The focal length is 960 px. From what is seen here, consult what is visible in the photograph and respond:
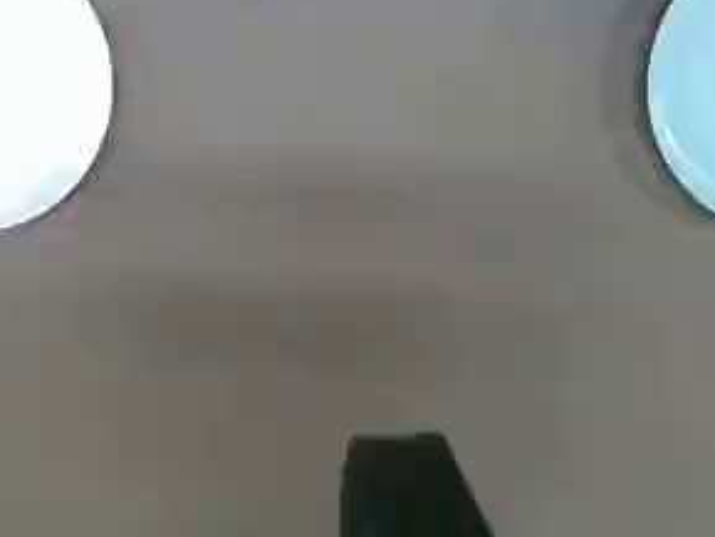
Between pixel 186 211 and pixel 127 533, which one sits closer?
pixel 186 211

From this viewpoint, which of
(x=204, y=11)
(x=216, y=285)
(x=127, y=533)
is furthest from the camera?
(x=127, y=533)

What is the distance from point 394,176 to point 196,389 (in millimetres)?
186

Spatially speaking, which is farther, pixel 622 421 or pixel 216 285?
pixel 622 421

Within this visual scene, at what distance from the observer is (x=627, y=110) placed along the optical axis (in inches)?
23.36

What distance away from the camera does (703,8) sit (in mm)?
575

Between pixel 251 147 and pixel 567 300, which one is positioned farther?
pixel 567 300

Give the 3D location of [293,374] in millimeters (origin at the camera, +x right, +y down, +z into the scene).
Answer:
(-43, 66, 622)

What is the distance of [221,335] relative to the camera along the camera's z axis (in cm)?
61.2

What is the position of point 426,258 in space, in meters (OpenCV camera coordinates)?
(0.041, -0.008, 0.609)

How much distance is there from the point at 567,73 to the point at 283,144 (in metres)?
0.174

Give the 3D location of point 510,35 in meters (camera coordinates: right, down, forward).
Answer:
(0.090, -0.139, 0.575)

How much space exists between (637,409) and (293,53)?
310mm

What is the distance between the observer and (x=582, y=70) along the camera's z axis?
0.585m

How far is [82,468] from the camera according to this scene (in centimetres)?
62.9

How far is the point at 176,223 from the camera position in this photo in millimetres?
589

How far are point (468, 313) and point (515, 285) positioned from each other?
33mm

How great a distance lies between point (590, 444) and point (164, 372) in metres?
0.273

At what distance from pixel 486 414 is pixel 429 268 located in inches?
4.04

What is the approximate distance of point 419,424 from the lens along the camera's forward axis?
0.637 metres

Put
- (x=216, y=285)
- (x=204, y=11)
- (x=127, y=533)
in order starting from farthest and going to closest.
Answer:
(x=127, y=533) → (x=216, y=285) → (x=204, y=11)

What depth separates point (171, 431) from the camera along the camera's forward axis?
2.055ft

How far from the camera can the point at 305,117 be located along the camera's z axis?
57.8cm
